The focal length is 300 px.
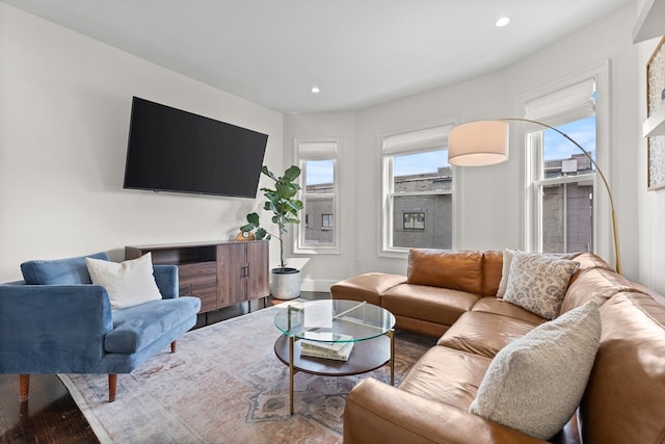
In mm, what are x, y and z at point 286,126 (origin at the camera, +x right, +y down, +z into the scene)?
(-728, -1506, 4664)

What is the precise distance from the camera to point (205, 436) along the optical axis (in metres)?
1.50

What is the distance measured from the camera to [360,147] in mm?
4441

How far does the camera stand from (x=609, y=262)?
2430 mm

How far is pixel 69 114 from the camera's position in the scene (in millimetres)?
2656

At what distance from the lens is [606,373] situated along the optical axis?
0.80 m

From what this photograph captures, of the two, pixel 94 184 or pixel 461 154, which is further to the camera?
pixel 94 184

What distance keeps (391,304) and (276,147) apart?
3.04 metres

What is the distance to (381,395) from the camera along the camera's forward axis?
91cm

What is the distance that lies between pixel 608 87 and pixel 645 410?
2786 mm

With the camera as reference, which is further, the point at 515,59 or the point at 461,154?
the point at 515,59

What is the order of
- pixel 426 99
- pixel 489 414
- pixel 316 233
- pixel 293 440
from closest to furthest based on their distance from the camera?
pixel 489 414
pixel 293 440
pixel 426 99
pixel 316 233

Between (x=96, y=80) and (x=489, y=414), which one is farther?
(x=96, y=80)

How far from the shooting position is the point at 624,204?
7.68 feet

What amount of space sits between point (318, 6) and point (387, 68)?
3.83 feet

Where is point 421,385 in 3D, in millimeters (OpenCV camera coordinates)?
(375, 689, 1251)

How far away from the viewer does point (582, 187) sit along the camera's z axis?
271 centimetres

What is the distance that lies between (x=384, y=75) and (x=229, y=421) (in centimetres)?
349

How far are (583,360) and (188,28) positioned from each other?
3.37 metres

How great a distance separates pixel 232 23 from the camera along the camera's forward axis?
253 cm

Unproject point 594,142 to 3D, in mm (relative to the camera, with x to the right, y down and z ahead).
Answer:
(2274, -685, 2566)

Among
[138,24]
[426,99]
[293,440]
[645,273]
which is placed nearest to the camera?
[293,440]

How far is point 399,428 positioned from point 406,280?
2.43 meters
